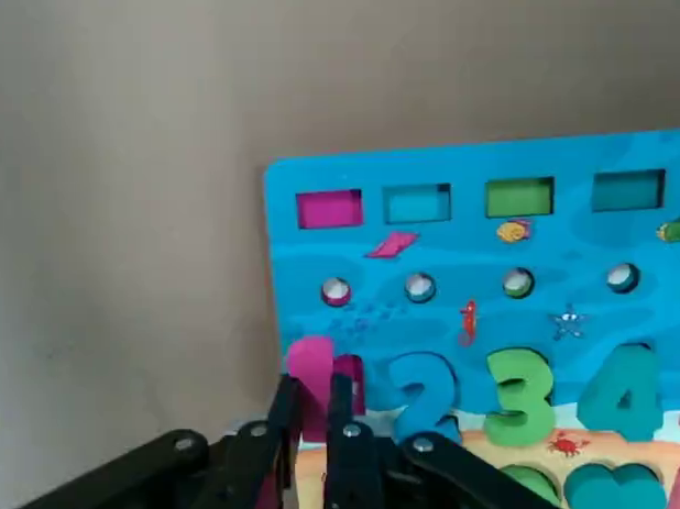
Prompt: Find which of the spot at x=335, y=26 and the spot at x=188, y=382 lies farther from the camera.
Response: The spot at x=188, y=382.

Prompt: Does the board seen at x=449, y=242 lie beyond 0.088 m of the camera?
Response: Yes.

Prompt: Estimate depth: the spot at x=549, y=221. A rough figure will do.
Response: About 0.17 m.

Prompt: Find the distance between the spot at x=324, y=253 and the camera. A rough figure will do.
Response: About 0.17 m.

Prompt: Work out how far the spot at x=256, y=319 is from the camera's viewpoint. A rough figure will do.
Response: About 0.19 m.

